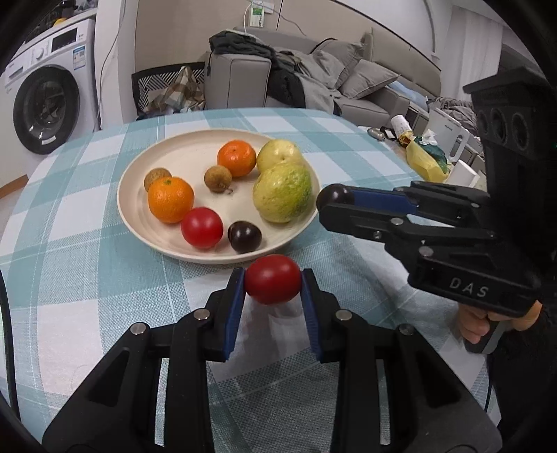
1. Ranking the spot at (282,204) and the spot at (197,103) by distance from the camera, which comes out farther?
Looking at the spot at (282,204) and the spot at (197,103), the one further back is the spot at (197,103).
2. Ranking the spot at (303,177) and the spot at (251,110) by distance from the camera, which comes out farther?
Looking at the spot at (303,177) and the spot at (251,110), the one further back is the spot at (251,110).
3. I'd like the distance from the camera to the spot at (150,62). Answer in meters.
The camera sees the spot at (150,62) at a depth of 0.99m.
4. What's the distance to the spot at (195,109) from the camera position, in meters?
The distance from the camera to the spot at (195,109) is 1.16m.
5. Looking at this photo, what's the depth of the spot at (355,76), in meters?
The spot at (355,76) lies at roughly 1.13m from the camera.
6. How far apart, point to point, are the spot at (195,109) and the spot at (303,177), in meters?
The actual distance between the spot at (195,109) and the spot at (303,177) is close to 1.29m.
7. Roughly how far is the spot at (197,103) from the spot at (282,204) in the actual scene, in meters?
Between the spot at (197,103) and the spot at (282,204), the distance is 1.38m.
